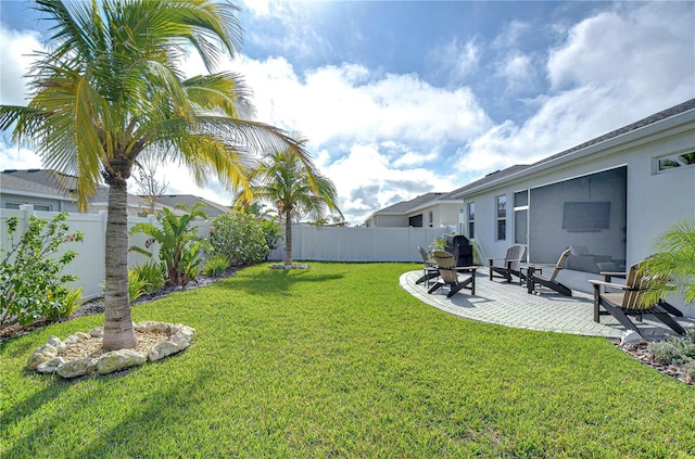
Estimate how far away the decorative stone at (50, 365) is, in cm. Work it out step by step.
Endpoints: (37, 372), (63, 359)
True span ≈ 37.4 cm
Span in the image = √((63 - 37)² + (372 - 359)²) = 29 px
Focal length ≈ 290 px
Depth = focal length · true span / span in the image = 290 · 37.4 / 29 = 374.0 cm
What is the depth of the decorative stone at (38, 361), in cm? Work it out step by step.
Endpoints: (28, 370), (49, 355)
True span ≈ 33.7 cm
Span in the image = √((49 - 28)² + (370 - 355)²) = 26 px
Depth = focal length · true span / span in the image = 290 · 33.7 / 26 = 375.9 cm
